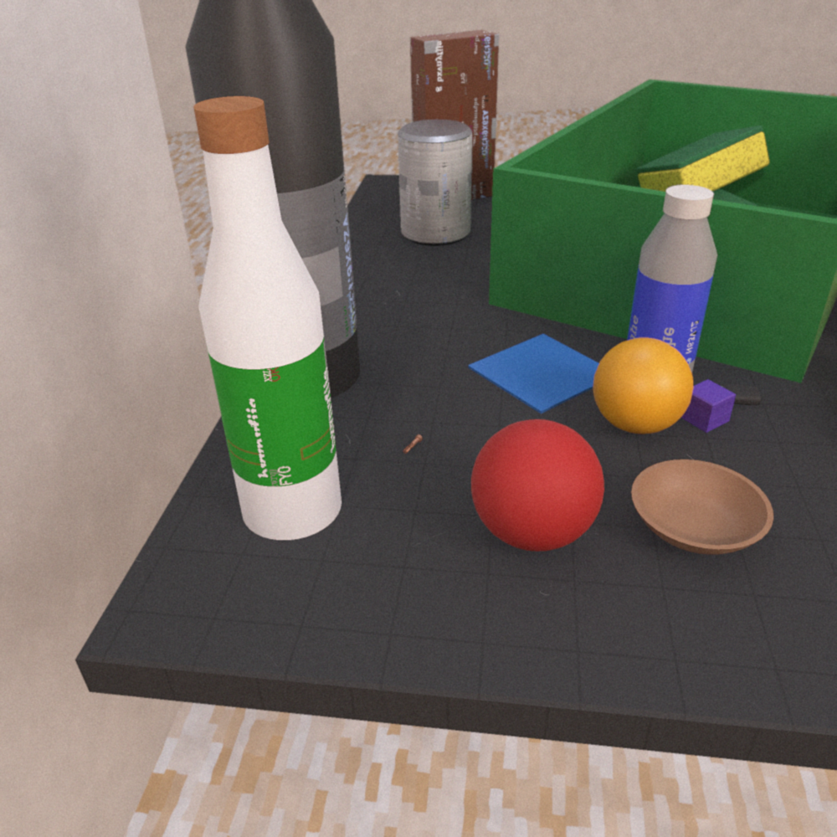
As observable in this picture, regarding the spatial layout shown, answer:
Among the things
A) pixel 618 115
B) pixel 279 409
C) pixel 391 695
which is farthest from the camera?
pixel 618 115

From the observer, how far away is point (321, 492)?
0.431 meters

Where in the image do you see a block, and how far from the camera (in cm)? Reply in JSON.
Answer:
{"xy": [709, 406], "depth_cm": 50.2}

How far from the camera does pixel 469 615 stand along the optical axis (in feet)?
1.277

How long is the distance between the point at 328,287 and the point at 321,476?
14.9 centimetres

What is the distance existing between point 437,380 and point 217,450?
0.171m

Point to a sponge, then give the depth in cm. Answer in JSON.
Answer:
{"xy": [708, 161], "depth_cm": 75.4}

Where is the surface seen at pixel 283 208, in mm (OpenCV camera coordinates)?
(-83, -130, 470)

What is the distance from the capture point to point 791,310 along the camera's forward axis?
53.8cm

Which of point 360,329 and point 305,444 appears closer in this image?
point 305,444

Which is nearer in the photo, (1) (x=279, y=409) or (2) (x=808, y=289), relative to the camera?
(1) (x=279, y=409)

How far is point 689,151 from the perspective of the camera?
78.0cm

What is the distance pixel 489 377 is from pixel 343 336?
0.375 ft

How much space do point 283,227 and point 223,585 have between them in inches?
7.55

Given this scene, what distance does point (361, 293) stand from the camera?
702 mm

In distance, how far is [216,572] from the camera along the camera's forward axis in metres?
0.418

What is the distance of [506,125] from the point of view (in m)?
3.917

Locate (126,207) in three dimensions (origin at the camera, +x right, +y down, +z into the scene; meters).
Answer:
(-0.354, -0.255, 0.922)

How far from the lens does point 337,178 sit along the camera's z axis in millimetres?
486
